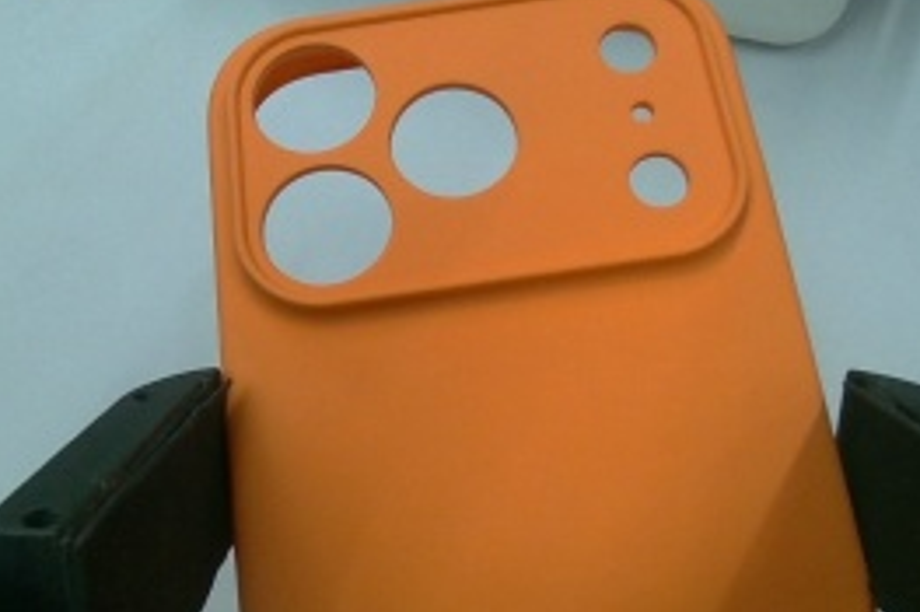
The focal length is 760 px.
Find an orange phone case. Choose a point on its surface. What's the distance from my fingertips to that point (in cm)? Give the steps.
Where the fingertips would meet: pixel (513, 418), depth ≈ 11.4 cm
Orange phone case: pixel (557, 606), depth ≈ 8.1 cm
Forward = object depth - fingertip depth = 8.1 - 11.4 = -3.3 cm
Right of the fingertips ≈ 0.2 cm
Down from the fingertips ≈ 1.8 cm
Distance = sqrt(forward^2 + right^2 + down^2) = sqrt((-3.3)^2 + 0.2^2 + 1.8^2) = 3.8 cm
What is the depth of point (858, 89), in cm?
25.2
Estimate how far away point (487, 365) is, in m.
0.09
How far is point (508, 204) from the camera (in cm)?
9.1
